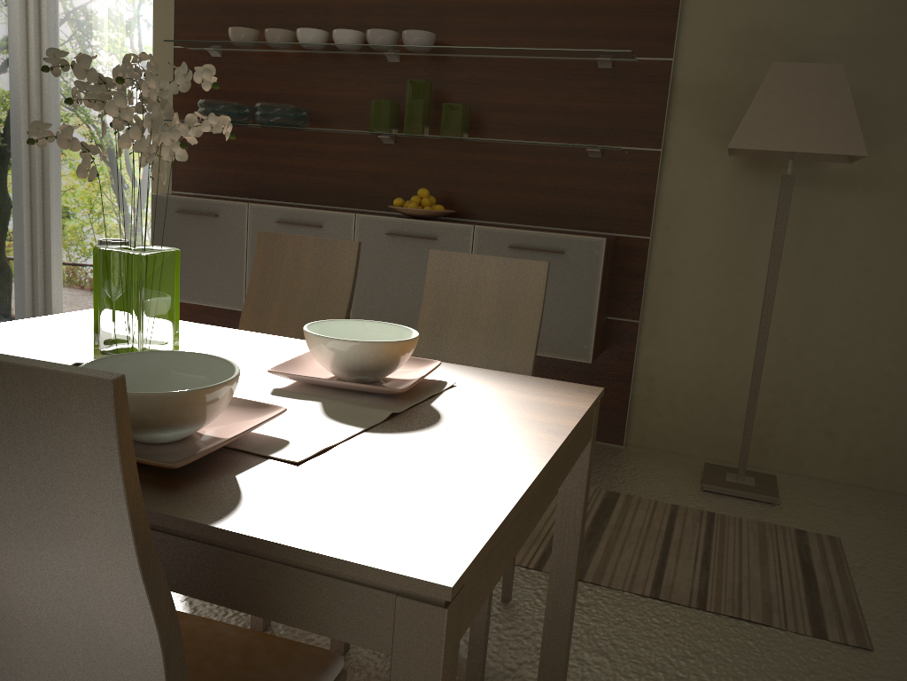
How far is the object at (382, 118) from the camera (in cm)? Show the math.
Edges: (384, 99), (384, 133)
Actual size ≈ 16.6 cm
Size in the image = 133 - 99 = 34 px
Focal length ≈ 790 px
Depth = focal length · actual size / size in the image = 790 · 16.6 / 34 = 385.7 cm
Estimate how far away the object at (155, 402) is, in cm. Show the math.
Edges: (85, 367), (239, 368)
Actual size ≈ 23.0 cm
Size in the image = √((239 - 85)² + (368 - 367)²) = 154 px
Depth = focal length · actual size / size in the image = 790 · 23.0 / 154 = 118.0 cm
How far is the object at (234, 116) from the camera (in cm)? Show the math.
Edges: (199, 112), (251, 113)
Actual size ≈ 28.0 cm
Size in the image = √((251 - 199)² + (113 - 112)²) = 52 px
Depth = focal length · actual size / size in the image = 790 · 28.0 / 52 = 425.4 cm
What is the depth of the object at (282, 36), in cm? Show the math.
Edges: (264, 35), (296, 35)
Actual size ≈ 16.5 cm
Size in the image = 296 - 264 = 32 px
Depth = focal length · actual size / size in the image = 790 · 16.5 / 32 = 407.3 cm
